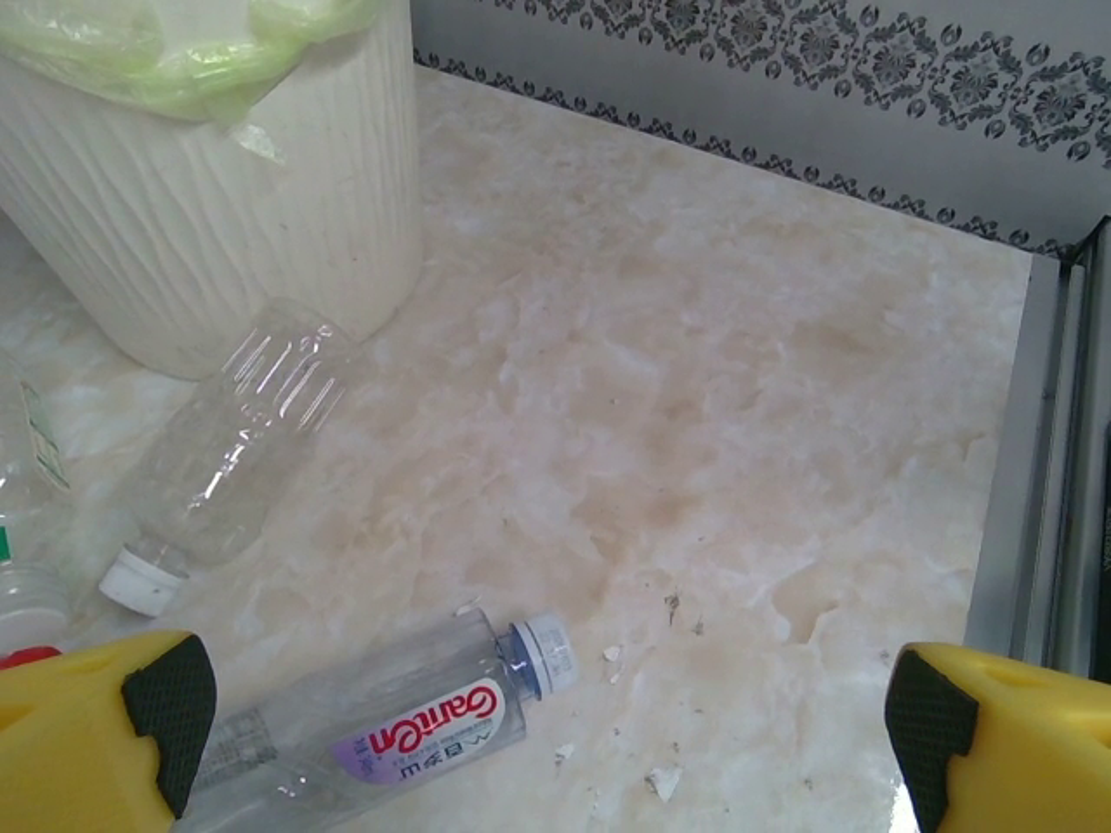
What would you say the width of the label-free bottle at (226, 460) is in cm?
6.5 centimeters

Which is farther away in this picture, the metal frame rail or the label-free bottle at (226, 460)?
The metal frame rail

what is distance between the metal frame rail at (1042, 486) and the label-free bottle at (226, 460)
(Unit: cm)
45.0 centimeters

Looking at this photo, what's the depth of the bin in cm?
31.2 centimeters

